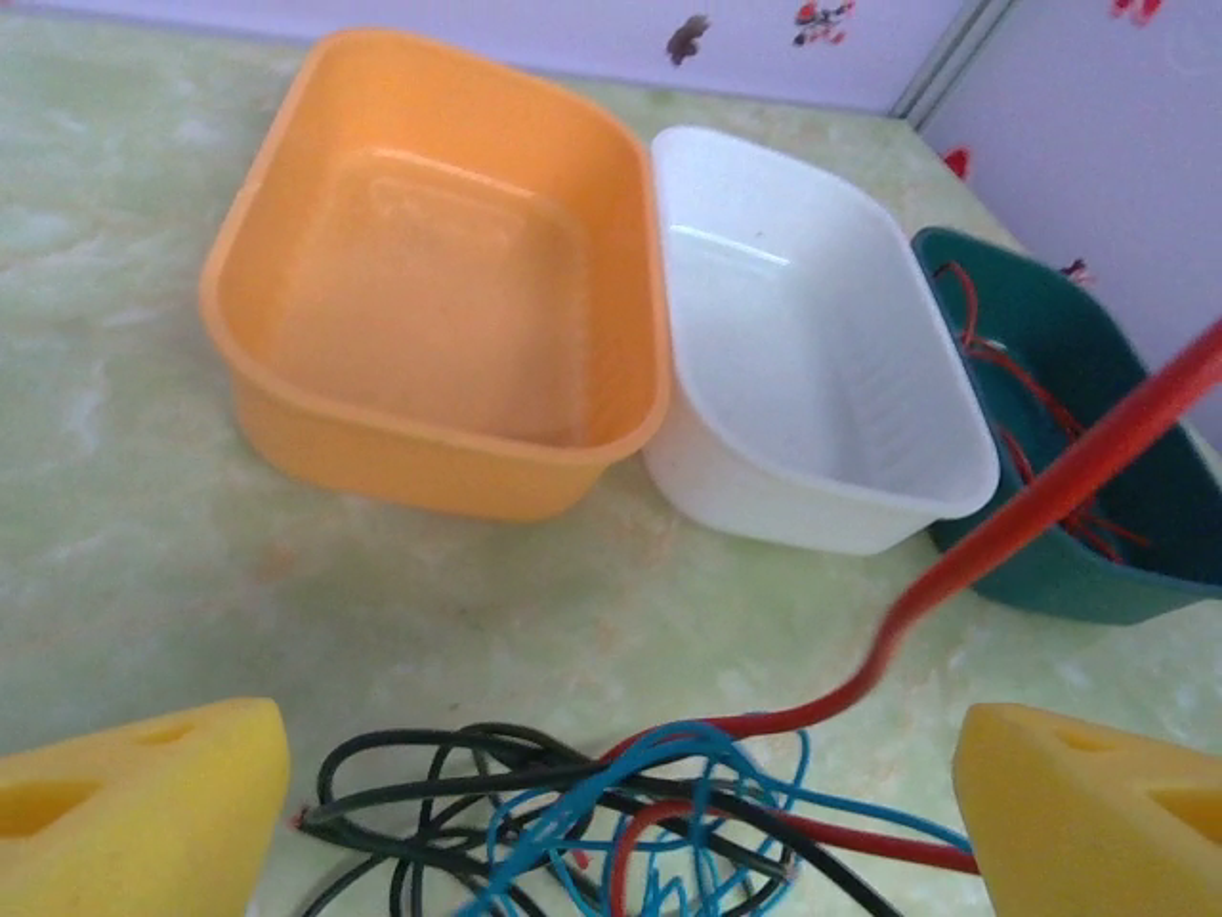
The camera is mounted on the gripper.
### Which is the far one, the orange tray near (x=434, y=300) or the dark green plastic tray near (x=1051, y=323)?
The dark green plastic tray is further.

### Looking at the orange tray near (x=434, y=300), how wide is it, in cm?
It's about 16.3 centimetres across.

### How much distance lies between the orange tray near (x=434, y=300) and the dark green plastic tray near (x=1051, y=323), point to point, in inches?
Around 16.2 inches, point to point.

